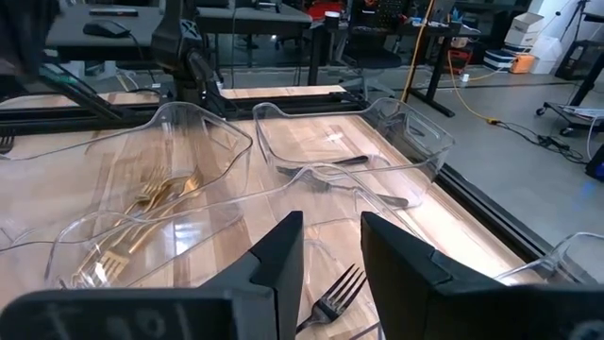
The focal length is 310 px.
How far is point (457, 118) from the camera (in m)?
3.076
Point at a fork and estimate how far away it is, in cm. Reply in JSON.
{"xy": [330, 306], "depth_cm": 30.3}
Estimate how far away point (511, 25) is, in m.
4.827
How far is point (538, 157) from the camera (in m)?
2.562
